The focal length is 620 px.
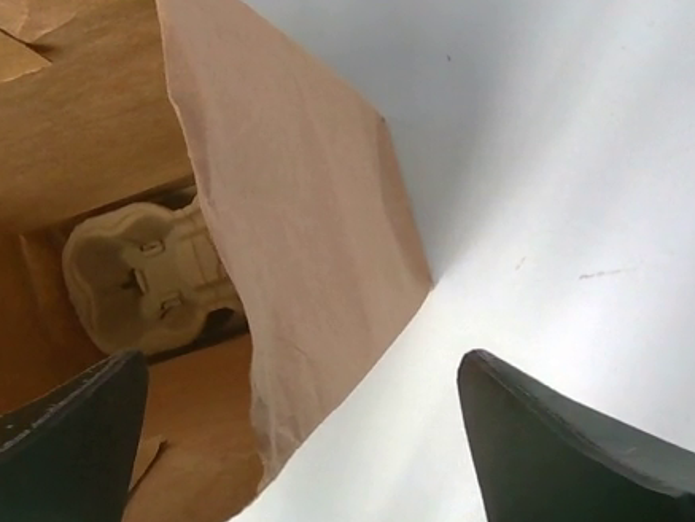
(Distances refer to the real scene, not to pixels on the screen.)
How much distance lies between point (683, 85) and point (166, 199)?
1.065 feet

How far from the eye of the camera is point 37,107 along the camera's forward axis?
215 mm

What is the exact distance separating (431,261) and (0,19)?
0.31m

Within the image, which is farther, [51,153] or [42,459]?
[51,153]

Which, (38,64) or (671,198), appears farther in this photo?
(671,198)

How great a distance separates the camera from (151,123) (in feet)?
0.88

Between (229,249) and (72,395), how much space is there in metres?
0.04

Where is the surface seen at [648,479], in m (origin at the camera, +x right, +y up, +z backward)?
(0.034, -0.025, -0.072)

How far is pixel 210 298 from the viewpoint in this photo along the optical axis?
41.5cm

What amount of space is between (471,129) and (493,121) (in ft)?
0.05

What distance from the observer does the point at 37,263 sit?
423mm

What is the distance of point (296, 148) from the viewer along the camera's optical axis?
0.20 meters

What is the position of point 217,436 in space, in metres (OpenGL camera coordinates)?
(-0.040, -0.053, -0.184)

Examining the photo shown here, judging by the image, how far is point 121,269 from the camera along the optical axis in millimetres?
433

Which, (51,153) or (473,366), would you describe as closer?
(473,366)

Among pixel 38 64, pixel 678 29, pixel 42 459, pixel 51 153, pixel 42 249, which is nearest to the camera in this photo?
pixel 42 459

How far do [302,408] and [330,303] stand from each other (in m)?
0.04

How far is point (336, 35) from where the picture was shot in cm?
41.7

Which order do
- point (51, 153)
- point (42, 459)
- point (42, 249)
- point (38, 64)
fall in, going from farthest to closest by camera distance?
point (42, 249) → point (51, 153) → point (38, 64) → point (42, 459)

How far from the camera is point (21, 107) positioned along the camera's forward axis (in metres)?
0.21

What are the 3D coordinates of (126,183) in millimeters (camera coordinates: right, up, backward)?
(-134, 47, -370)

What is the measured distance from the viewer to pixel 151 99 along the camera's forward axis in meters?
0.24

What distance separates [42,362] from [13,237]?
0.09 m
